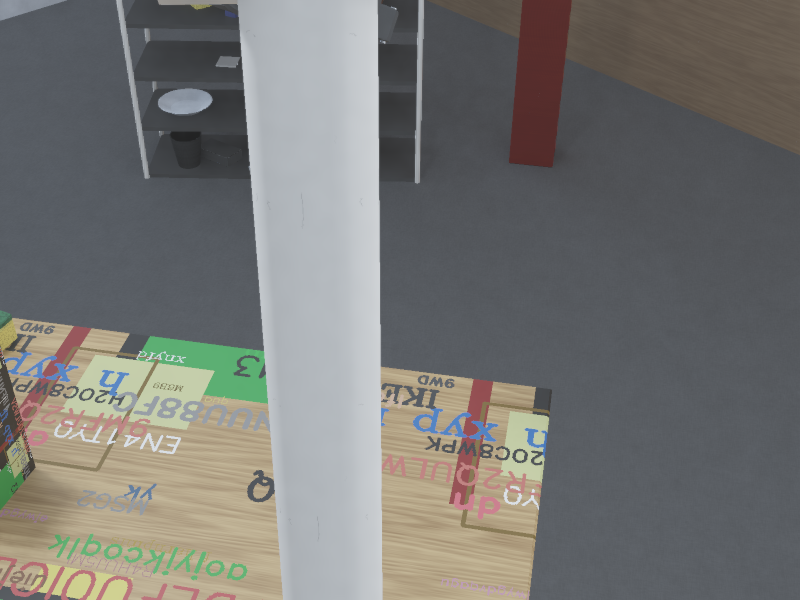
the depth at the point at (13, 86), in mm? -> 3265
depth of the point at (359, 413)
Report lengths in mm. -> 370
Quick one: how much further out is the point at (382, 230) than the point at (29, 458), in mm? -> 1799
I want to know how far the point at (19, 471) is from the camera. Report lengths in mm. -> 872
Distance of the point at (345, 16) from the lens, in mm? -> 297
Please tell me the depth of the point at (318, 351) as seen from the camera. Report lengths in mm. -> 351
